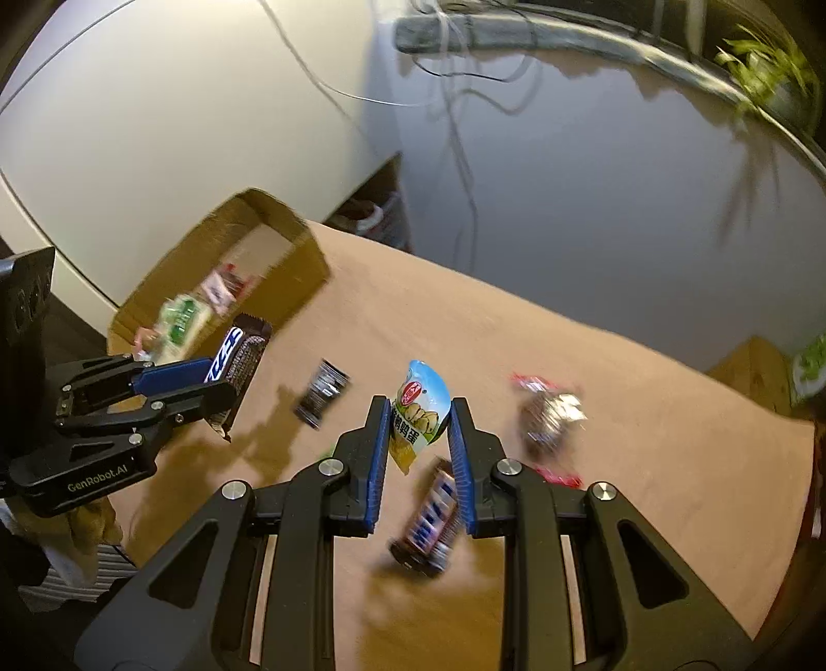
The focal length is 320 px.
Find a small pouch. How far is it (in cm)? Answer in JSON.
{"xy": [421, 408], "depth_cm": 10.9}
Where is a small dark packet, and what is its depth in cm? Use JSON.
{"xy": [323, 393], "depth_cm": 23.8}
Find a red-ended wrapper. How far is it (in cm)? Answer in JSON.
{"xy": [550, 413], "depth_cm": 19.0}
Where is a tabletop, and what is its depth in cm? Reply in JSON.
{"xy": [620, 372], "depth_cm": 21.8}
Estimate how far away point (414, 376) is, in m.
0.119
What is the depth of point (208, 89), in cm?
25.2
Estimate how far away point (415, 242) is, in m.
0.929
